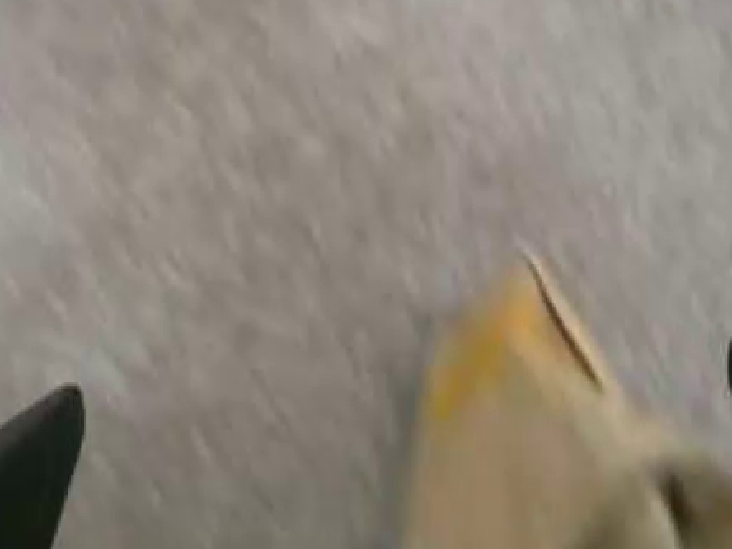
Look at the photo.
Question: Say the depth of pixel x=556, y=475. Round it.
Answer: 0.12 m or so.

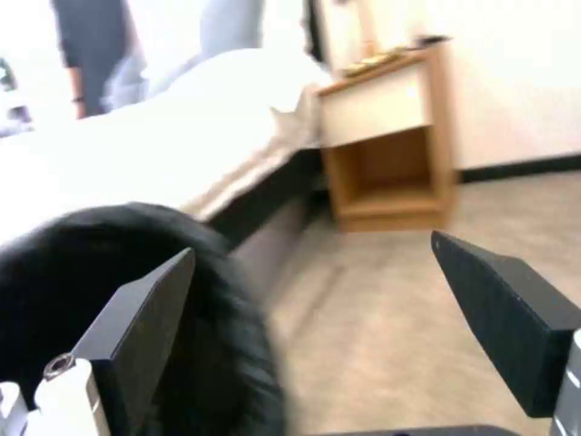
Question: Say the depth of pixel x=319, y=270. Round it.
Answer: 1.05 m or so.

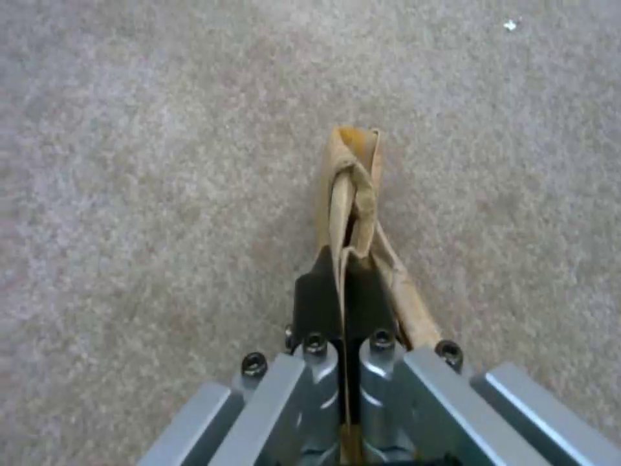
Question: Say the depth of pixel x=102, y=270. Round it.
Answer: 0.14 m or so.

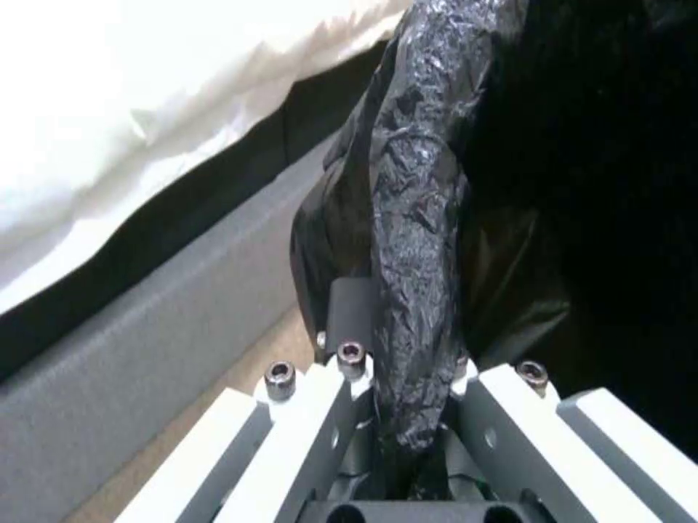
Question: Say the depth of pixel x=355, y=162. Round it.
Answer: 0.14 m or so.

